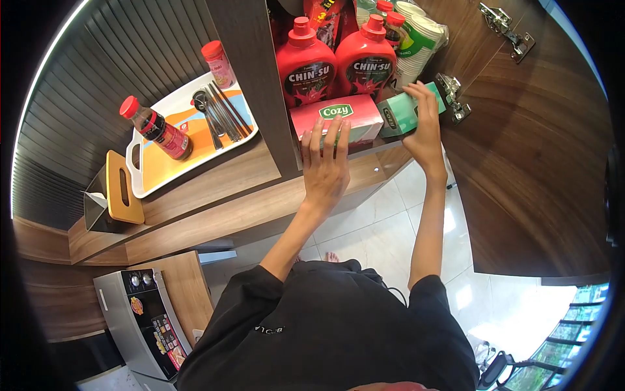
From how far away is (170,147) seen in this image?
11.96 inches

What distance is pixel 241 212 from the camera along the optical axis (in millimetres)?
784

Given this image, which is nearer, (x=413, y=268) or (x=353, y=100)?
(x=353, y=100)

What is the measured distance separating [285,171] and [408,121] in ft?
0.799

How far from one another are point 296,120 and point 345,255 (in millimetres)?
1353

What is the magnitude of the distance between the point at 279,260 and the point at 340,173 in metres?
0.198

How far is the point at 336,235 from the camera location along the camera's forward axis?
4.883 ft

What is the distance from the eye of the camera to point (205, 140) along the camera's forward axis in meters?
0.376

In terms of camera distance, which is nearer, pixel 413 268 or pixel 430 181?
pixel 430 181

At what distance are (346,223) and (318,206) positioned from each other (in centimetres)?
122.3

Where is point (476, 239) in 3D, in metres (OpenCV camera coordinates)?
(0.334, 0.094, 0.307)

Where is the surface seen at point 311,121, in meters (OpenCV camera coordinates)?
(-0.007, -0.116, 0.305)

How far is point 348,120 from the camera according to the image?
0.983 ft

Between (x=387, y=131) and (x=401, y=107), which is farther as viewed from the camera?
(x=387, y=131)

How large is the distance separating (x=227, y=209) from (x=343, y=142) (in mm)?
656

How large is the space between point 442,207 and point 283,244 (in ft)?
1.017

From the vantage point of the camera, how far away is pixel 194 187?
0.356 m

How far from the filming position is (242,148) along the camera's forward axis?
0.374 metres

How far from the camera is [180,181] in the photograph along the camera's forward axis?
1.184 feet

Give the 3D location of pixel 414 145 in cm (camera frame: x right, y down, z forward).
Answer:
(16.9, -8.4, 30.7)

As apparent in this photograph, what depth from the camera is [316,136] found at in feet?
0.956
